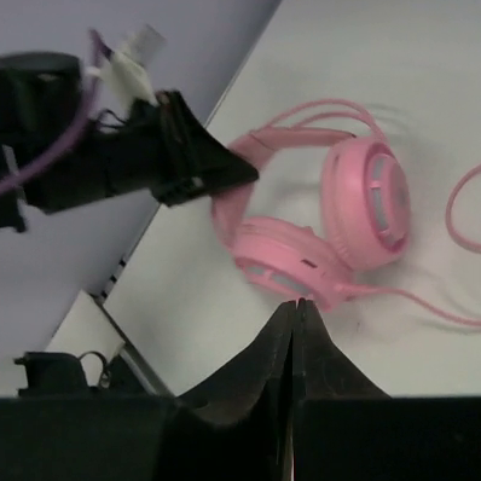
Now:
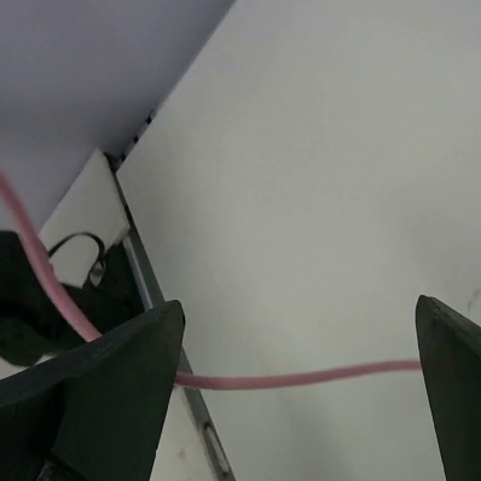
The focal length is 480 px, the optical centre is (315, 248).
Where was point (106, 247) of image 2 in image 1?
[108, 359]
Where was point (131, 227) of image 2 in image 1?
[125, 342]
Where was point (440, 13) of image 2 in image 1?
[314, 176]
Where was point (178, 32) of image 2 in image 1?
[138, 196]
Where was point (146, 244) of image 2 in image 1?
[142, 350]
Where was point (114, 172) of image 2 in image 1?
[100, 305]
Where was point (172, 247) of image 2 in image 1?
[164, 347]
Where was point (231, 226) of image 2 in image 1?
[208, 322]
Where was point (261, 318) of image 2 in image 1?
hidden
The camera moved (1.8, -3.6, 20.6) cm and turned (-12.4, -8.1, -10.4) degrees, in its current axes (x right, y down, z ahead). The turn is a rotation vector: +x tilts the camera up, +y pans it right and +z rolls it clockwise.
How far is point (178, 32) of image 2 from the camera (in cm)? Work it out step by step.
In image 1: (138, 196)
Lens distortion: small
Corrected for the turn = (138, 196) rotated by (12.4, 8.1, 10.4) degrees = (226, 65)
Disparity in x = 226 - 178 = 48 px
Pixels from centre = 226 - 315 = -89 px
Depth = (focal length × move right - pixels from centre × move ahead) / disparity = (480 × 1.8 - (-89) × 20.6) / 48 = (864 - (-1833.4)) / 48 = 2697.4 / 48 = 56.2 cm
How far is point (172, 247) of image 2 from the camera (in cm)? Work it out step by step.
In image 1: (164, 347)
Lens distortion: small
Corrected for the turn = (164, 347) rotated by (12.4, 8.1, 10.4) degrees = (232, 219)
Disparity in x = 232 - 172 = 60 px
Pixels from centre = 232 - 315 = -83 px
Depth = (focal length × move right - pixels from centre × move ahead) / disparity = (480 × 1.8 - (-83) × 20.6) / 60 = (864 - (-1709.8)) / 60 = 2573.8 / 60 = 42.9 cm
